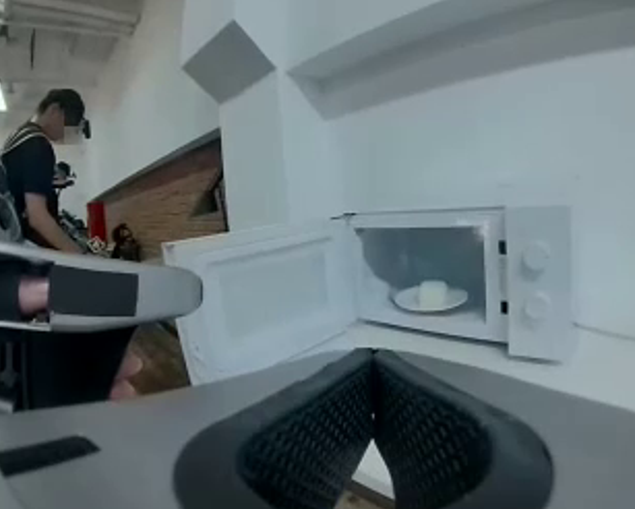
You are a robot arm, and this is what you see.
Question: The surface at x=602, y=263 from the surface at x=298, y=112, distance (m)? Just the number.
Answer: 0.966

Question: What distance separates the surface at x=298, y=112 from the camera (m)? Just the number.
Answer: 0.960

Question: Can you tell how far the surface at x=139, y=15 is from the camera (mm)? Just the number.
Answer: 2219

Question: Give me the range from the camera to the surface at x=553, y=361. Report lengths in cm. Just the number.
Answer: 41.1

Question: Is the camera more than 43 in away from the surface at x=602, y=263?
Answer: Nope.

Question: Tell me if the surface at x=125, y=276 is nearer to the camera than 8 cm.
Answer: Nope.

